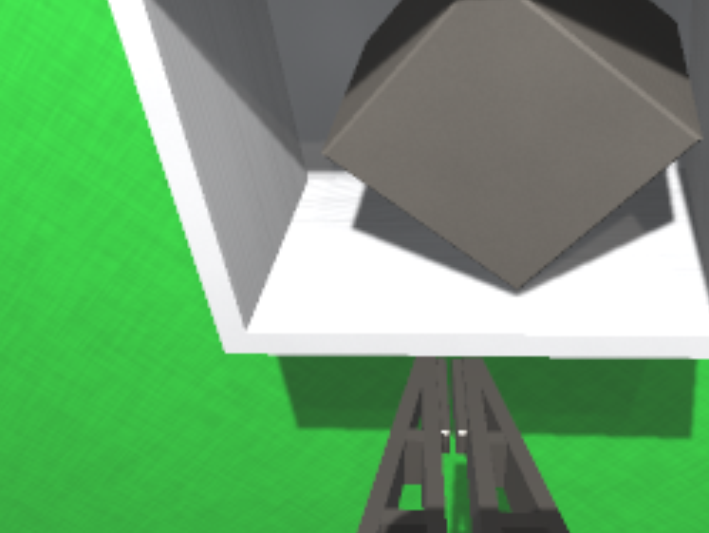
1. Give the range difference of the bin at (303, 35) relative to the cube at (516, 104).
about 5.3cm
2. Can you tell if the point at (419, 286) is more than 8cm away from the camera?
yes
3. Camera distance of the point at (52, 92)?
about 23.4cm
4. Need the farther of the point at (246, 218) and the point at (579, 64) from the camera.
the point at (246, 218)
